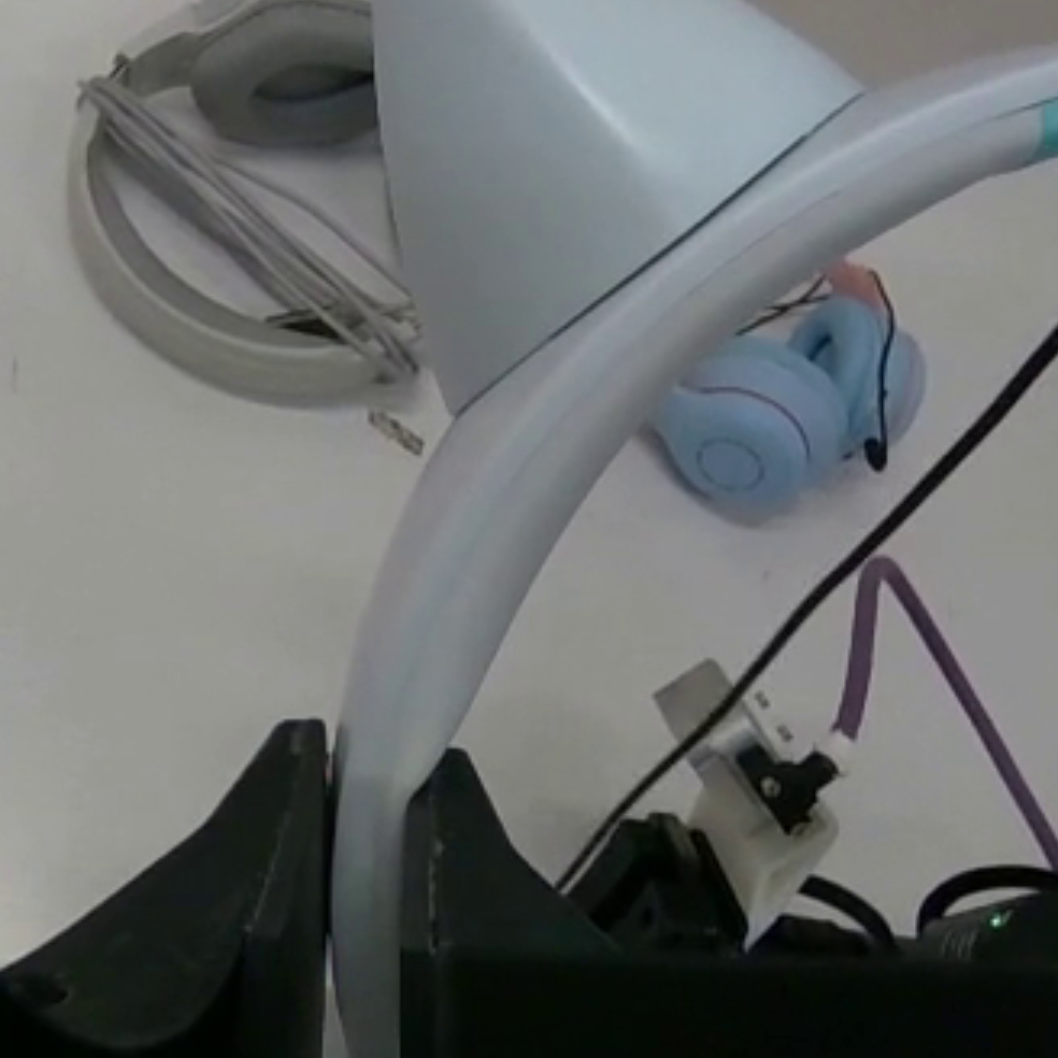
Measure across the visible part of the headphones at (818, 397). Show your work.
Physical size ~ 13.7 cm
Opposite edges: (675, 461), (920, 353)
Apparent size = sqrt((920 - 675)**2 + (461 - 353)**2) = 268 px
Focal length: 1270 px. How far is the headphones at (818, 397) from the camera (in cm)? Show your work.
Depth = focal length * physical size / apparent size = 1270 * 13.7 / 268 = 64.9 cm
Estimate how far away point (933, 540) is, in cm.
69.8
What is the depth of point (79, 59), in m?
0.612
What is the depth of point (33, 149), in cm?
58.8
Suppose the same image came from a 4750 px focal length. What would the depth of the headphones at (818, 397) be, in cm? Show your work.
Depth = focal length * physical size / apparent size = 4750 * 13.7 / 268 = 242.8 cm
